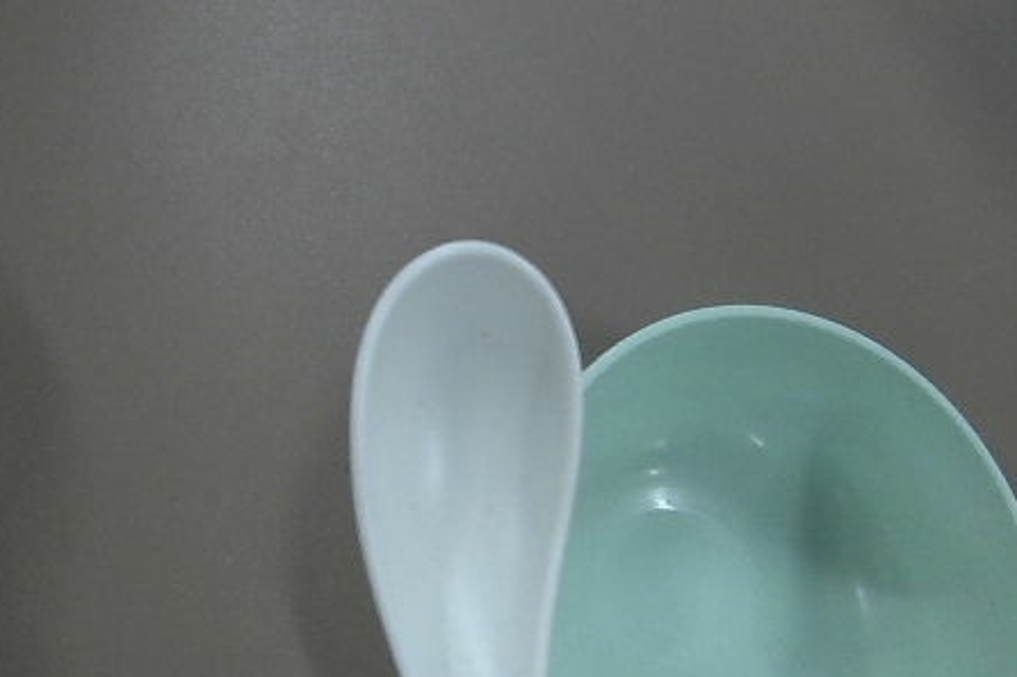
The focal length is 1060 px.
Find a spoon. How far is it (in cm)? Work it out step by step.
Location: (464, 390)
Endpoints: (368, 567), (557, 567)
Size in the image = 557 − 368 = 189 px
True size ≈ 2.8 cm
Distance = focal length × true size ÷ size in the image = 1060 × 2.8 ÷ 189 = 15.7 cm
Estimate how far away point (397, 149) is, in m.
0.306
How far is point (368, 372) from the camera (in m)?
0.175
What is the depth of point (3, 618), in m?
0.241
